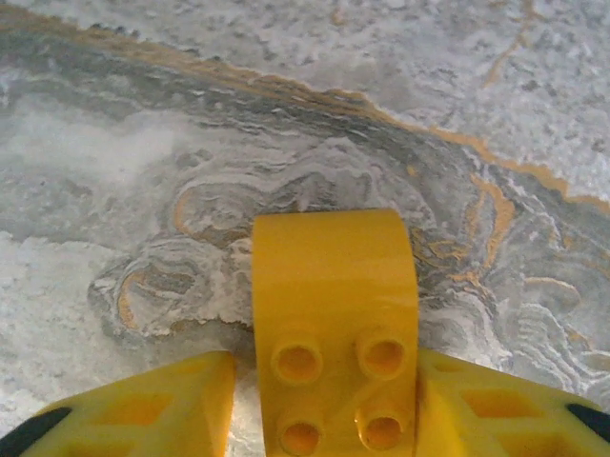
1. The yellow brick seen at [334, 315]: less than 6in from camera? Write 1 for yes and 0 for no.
1
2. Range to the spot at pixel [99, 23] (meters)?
0.075m.
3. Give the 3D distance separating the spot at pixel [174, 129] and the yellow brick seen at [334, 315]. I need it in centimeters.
5.2cm.
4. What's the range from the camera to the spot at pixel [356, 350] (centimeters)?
7.1cm.
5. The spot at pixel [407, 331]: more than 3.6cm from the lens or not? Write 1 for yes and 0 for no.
1
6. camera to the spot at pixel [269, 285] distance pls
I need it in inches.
2.8in.
